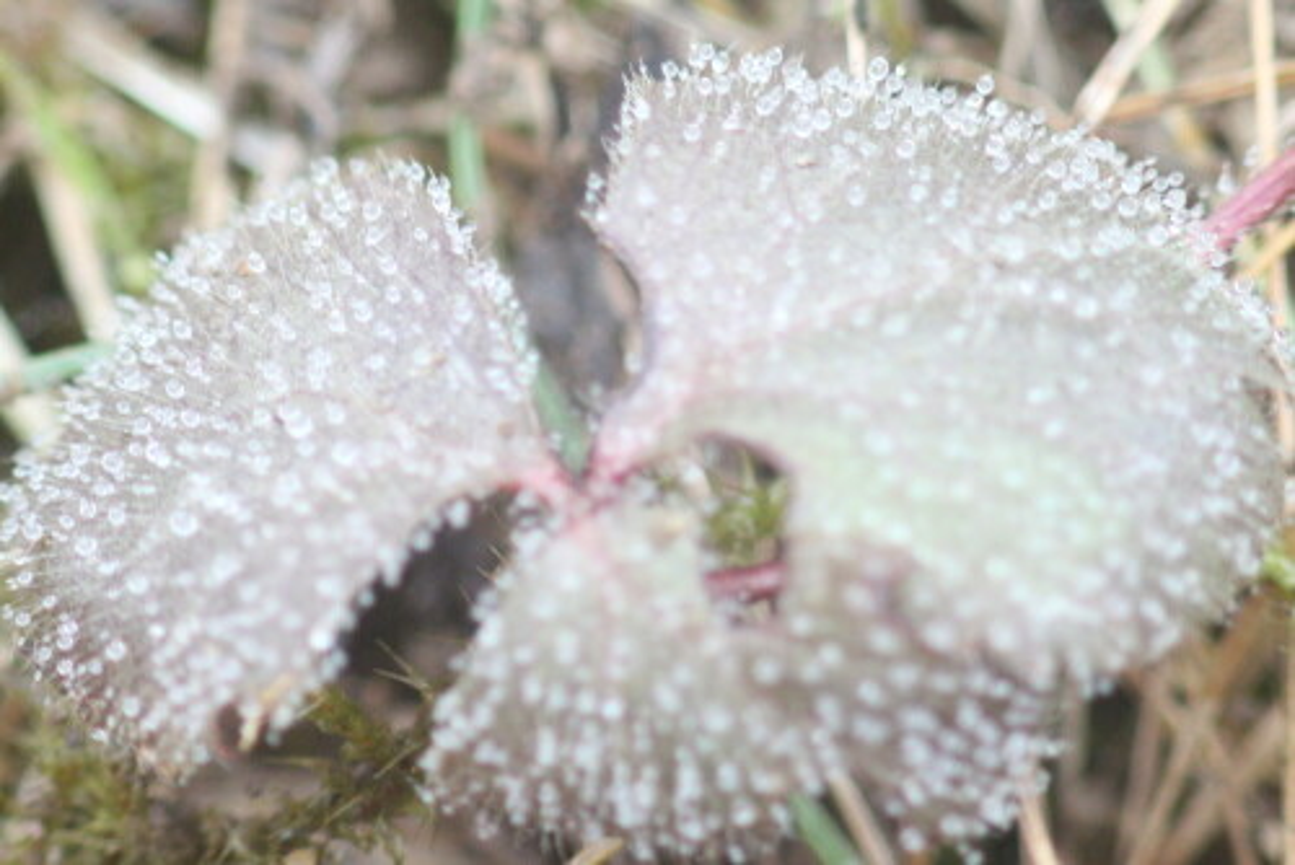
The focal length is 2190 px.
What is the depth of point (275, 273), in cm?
6.9
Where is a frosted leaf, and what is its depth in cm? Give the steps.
Pixel: (713, 697)
Edges: (459, 682), (1039, 723)
Apparent size = √((1039 − 459)² + (723 − 682)²) = 581 px
Actual size ≈ 1.6 cm
Distance from the camera = focal length × actual size ÷ apparent size = 2190 × 1.6 ÷ 581 = 6.0 cm
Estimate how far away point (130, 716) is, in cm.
6.6
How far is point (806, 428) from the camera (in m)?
0.061
